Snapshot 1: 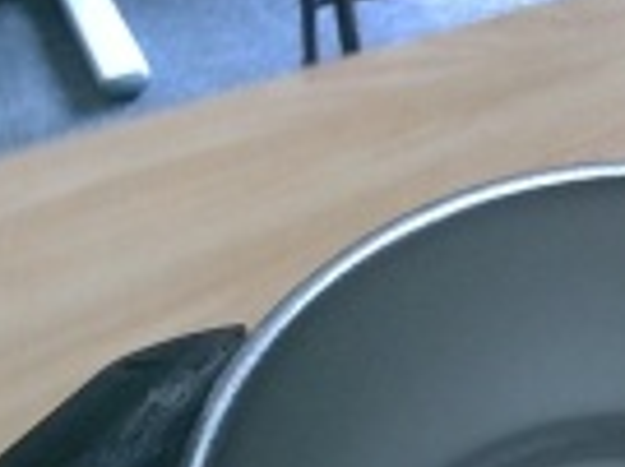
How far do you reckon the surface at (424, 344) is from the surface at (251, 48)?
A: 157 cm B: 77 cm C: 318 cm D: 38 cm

A

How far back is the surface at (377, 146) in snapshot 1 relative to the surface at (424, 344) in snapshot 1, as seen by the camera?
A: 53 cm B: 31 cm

B

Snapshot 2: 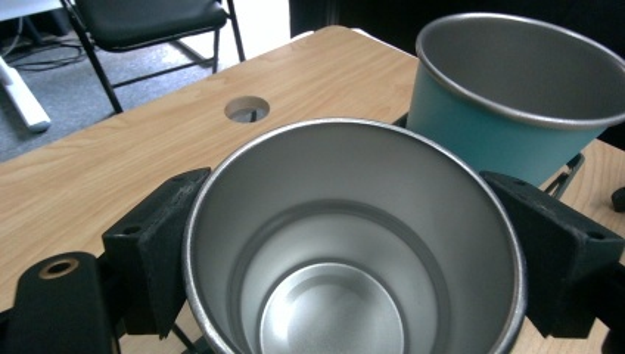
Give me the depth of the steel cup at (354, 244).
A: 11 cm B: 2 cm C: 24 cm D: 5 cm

A

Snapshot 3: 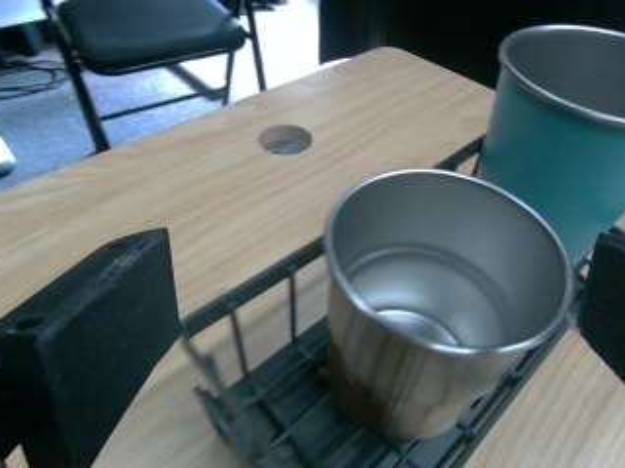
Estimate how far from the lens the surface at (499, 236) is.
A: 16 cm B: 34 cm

A

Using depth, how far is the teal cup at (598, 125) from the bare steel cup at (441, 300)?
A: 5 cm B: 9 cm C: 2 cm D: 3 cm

B

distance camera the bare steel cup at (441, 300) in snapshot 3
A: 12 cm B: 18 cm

B

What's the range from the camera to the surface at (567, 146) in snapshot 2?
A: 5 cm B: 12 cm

B

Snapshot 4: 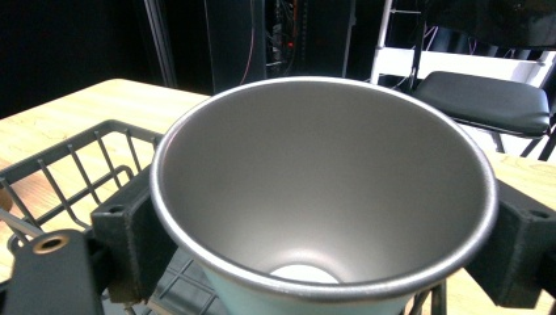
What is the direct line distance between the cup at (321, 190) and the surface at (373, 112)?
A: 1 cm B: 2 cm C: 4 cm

C

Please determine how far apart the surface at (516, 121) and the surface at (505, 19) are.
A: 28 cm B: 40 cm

A

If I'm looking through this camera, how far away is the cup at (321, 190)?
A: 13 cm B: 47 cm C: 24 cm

A

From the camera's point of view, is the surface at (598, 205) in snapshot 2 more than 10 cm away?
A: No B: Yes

B

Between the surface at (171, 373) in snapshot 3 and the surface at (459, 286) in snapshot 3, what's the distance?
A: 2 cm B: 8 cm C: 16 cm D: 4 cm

C

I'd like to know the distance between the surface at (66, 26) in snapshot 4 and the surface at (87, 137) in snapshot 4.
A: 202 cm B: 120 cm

B

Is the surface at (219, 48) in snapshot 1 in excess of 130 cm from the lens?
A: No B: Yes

B

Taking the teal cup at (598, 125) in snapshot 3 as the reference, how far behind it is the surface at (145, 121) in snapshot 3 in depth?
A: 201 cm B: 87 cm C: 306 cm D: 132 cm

D

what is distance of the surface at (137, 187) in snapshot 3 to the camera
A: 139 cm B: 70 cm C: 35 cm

C

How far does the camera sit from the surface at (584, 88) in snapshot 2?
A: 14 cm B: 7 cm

A

